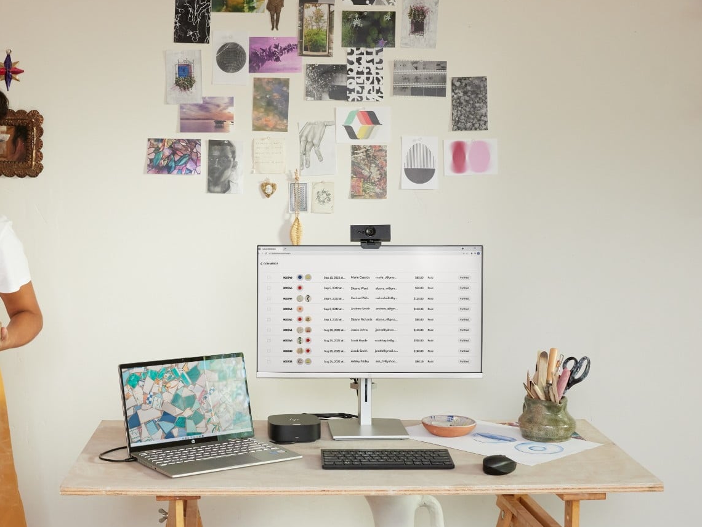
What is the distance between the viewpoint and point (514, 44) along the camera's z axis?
2997 millimetres

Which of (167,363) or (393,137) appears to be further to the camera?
(393,137)

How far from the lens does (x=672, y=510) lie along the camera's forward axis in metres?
3.10

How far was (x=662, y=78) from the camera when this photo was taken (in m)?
3.04

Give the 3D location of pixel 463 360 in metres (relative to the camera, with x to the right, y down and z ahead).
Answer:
(0.29, 0.25, 2.76)

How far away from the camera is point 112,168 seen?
114 inches

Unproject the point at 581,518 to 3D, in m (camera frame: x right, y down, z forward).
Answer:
(0.68, 0.75, 3.17)

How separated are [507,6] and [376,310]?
3.10 ft

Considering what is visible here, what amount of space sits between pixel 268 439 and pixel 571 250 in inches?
41.3

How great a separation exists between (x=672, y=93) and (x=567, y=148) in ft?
1.06

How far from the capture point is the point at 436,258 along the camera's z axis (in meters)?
2.73

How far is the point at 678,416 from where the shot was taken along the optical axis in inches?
122

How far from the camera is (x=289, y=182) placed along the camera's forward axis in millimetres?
2953

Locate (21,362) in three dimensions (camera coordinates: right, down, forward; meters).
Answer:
(-0.93, 0.28, 2.91)

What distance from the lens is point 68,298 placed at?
291 centimetres

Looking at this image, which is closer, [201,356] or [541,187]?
[201,356]

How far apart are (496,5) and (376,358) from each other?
3.43ft

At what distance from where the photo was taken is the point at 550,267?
120 inches

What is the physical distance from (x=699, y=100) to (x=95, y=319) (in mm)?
1794

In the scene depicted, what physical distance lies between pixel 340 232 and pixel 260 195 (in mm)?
246
